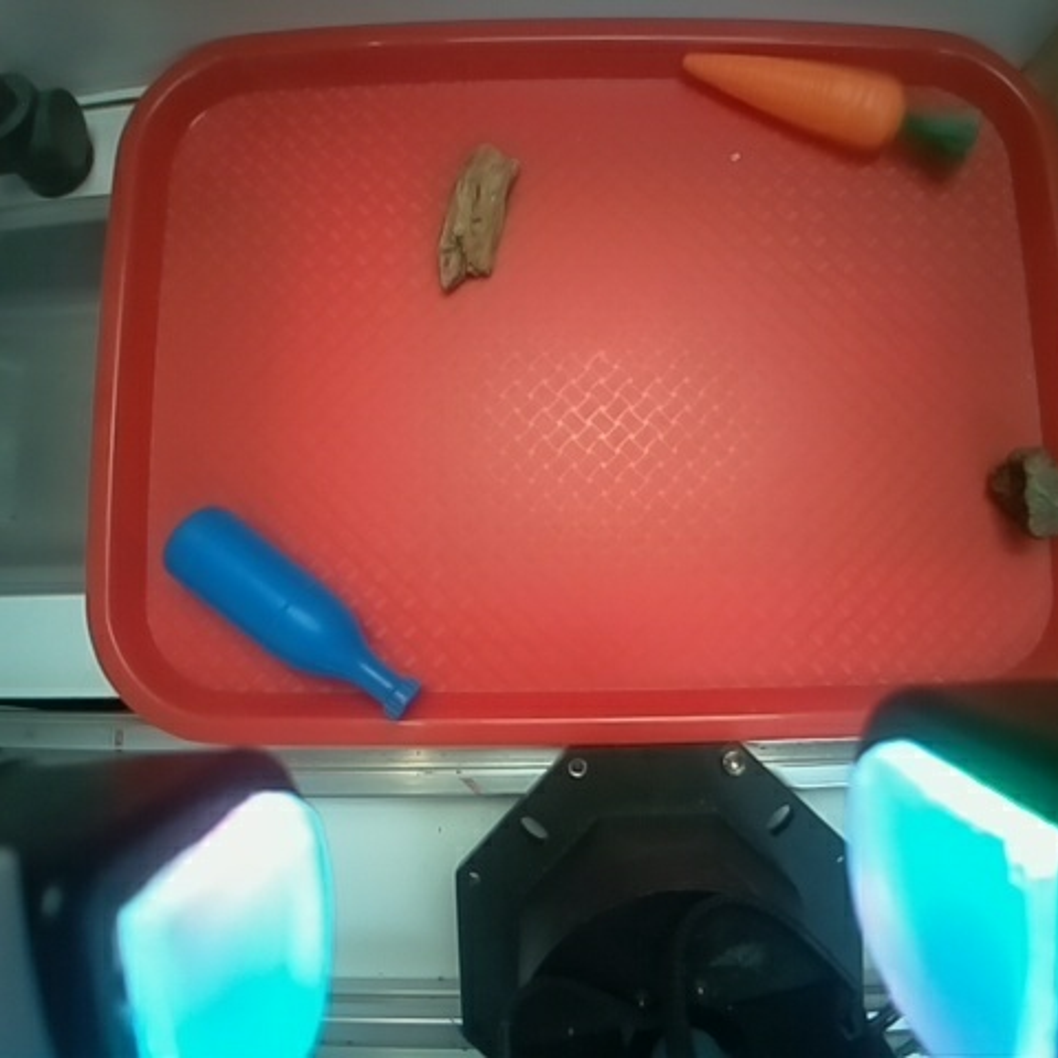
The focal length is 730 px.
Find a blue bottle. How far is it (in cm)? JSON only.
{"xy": [278, 605], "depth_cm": 27.2}
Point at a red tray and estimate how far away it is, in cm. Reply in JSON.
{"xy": [589, 704], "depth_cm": 28.3}
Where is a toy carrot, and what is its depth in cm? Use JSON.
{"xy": [821, 98], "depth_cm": 30.1}
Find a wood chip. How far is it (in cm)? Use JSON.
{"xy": [474, 217], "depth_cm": 29.4}
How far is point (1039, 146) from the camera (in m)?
0.302
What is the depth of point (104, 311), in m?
0.290
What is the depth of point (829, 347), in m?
0.304
